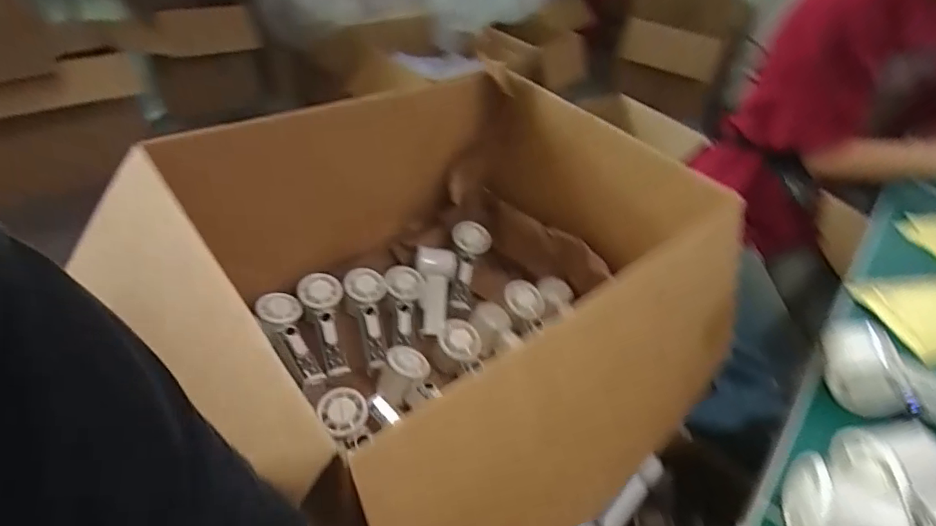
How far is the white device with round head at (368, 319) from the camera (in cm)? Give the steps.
Edges: (355, 268), (372, 377)
Physical size ≈ 16.1 cm
Size in the image = √((372 − 355)² + (377 − 268)²) = 110 px
Focal length ≈ 510 px
Depth = focal length × physical size / size in the image = 510 × 16.1 / 110 = 74.6 cm
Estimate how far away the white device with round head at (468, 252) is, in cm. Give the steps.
Edges: (472, 221), (469, 310)
Physical size ≈ 14.5 cm
Size in the image = √((472 − 469)² + (310 − 221)²) = 89 px
Depth = focal length × physical size / size in the image = 510 × 14.5 / 89 = 83.1 cm
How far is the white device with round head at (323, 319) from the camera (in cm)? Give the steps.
Edges: (312, 273), (349, 372)
Physical size ≈ 14.7 cm
Size in the image = √((349 − 312)² + (372 − 273)²) = 106 px
Depth = focal length × physical size / size in the image = 510 × 14.7 / 106 = 70.7 cm
